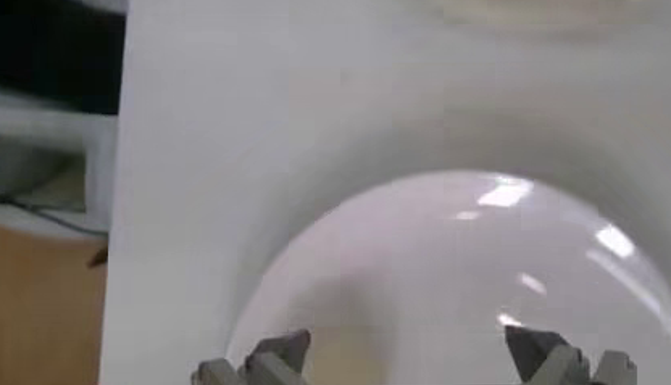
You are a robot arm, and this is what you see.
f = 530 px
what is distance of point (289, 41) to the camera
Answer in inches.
15.5
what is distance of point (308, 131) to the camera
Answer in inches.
15.2
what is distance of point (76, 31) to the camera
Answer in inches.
34.1
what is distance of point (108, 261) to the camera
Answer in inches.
15.4
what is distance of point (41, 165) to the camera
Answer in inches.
41.3
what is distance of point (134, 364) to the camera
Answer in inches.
15.0
